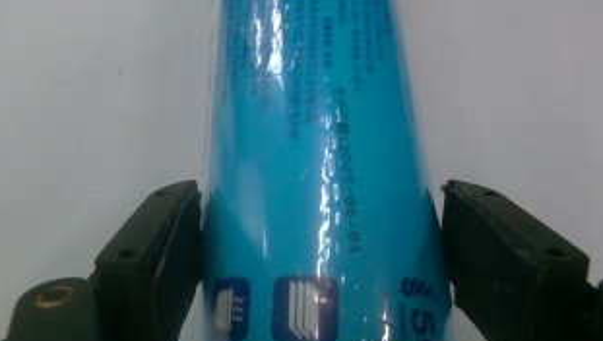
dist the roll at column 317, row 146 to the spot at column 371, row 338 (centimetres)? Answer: 3.3 cm
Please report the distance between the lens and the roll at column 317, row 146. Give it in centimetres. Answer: 7.6 cm
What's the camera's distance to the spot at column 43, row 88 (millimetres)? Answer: 153 mm
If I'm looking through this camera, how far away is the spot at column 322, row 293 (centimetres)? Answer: 6.6 cm
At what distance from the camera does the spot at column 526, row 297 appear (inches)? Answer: 2.6 in
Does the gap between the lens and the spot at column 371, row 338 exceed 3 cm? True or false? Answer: True
